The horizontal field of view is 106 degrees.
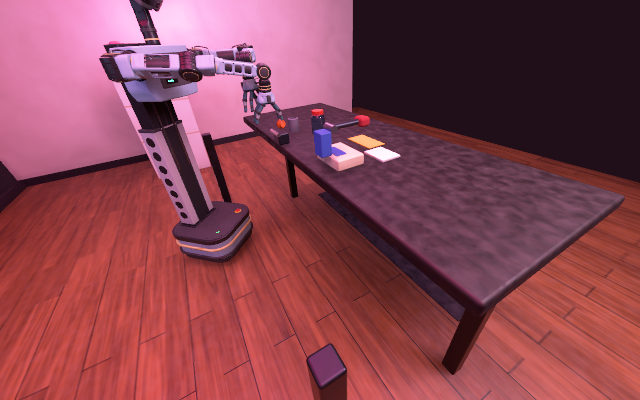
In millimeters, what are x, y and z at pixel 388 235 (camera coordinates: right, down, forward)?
(188, 97, 662)

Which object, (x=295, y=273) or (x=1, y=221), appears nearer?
(x=295, y=273)

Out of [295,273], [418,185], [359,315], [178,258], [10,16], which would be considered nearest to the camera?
[418,185]

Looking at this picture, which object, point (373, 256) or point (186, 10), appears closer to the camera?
point (373, 256)

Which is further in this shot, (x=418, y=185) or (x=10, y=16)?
(x=10, y=16)

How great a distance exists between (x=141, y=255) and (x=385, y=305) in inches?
69.57

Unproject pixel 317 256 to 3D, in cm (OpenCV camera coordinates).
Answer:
(-1.7, 39.3, 167.9)

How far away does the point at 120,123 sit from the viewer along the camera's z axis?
123.36 inches

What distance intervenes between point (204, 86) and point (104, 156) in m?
1.61

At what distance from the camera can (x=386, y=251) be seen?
65.31 inches

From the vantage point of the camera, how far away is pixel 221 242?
5.069ft

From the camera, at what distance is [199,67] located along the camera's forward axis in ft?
3.30

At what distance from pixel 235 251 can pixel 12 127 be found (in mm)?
3238

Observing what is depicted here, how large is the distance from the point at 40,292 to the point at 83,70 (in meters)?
2.56

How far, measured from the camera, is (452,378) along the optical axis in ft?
3.40

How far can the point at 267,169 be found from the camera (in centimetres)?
292.7

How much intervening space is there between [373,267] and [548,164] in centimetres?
246.1

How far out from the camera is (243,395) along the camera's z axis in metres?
1.03

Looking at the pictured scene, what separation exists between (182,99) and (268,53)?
1.62 meters

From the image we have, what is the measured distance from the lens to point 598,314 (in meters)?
1.22

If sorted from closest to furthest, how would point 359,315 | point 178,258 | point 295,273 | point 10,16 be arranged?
point 359,315, point 295,273, point 178,258, point 10,16

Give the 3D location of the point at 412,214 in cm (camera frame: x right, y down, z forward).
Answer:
(27.3, 4.3, 71.2)

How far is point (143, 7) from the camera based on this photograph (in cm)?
105.0
